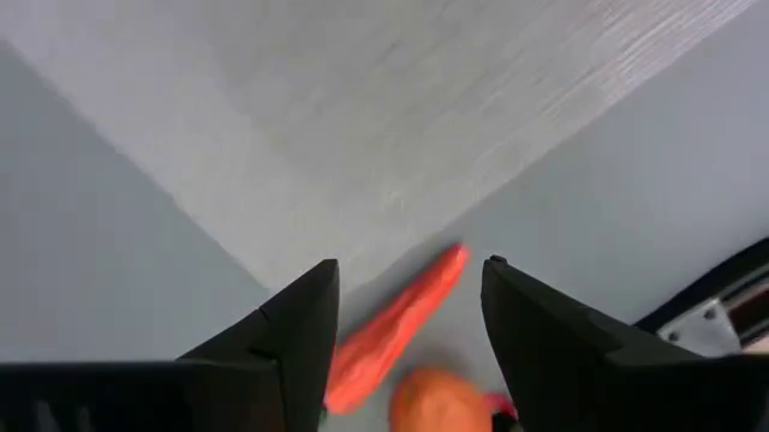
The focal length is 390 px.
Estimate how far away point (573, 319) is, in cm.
7.0
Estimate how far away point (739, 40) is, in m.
0.235
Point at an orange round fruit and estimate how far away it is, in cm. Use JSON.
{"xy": [436, 403], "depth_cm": 27.2}
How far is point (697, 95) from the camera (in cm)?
24.6
